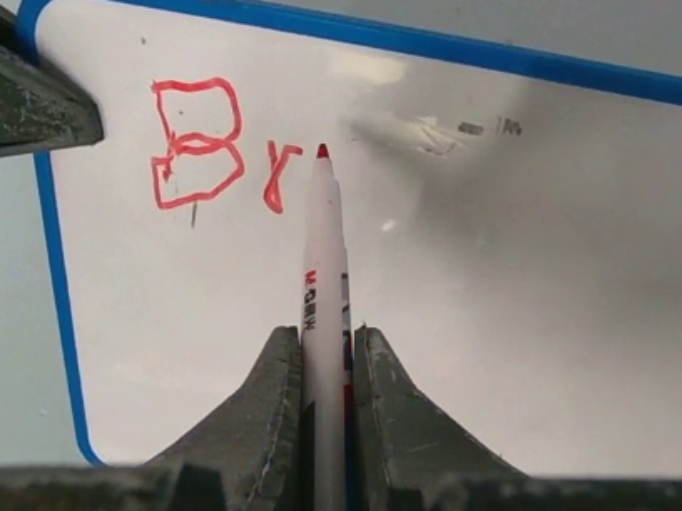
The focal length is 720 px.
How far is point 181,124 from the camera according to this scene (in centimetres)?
20.3

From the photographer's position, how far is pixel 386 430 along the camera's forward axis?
0.090 meters

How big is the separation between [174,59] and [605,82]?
110 mm

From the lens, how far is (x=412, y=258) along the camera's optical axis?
0.688 feet

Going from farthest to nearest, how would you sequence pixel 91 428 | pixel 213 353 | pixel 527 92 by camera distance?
pixel 91 428 > pixel 213 353 > pixel 527 92

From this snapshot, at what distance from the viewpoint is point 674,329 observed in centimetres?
19.9

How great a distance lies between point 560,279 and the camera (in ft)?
0.659

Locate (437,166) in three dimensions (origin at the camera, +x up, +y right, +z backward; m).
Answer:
(0.024, 0.025, -0.192)

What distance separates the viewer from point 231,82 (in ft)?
0.632

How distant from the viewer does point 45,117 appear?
194 mm

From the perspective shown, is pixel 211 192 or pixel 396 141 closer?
pixel 396 141

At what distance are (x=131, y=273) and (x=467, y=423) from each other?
12.2cm

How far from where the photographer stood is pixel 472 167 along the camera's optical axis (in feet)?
0.620

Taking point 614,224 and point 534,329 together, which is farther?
point 534,329

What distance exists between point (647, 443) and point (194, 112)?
0.556ft

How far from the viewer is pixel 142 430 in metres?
0.280

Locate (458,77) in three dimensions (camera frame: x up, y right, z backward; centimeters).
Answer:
(4.4, 2.9, -17.6)

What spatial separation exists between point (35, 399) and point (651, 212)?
0.935 feet

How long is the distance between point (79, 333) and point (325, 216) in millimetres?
142

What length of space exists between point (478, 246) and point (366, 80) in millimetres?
56

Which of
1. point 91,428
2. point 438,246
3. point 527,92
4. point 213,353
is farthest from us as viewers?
point 91,428

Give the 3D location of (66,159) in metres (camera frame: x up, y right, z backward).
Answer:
(0.029, -0.084, -0.218)

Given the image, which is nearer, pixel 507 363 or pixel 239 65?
pixel 239 65
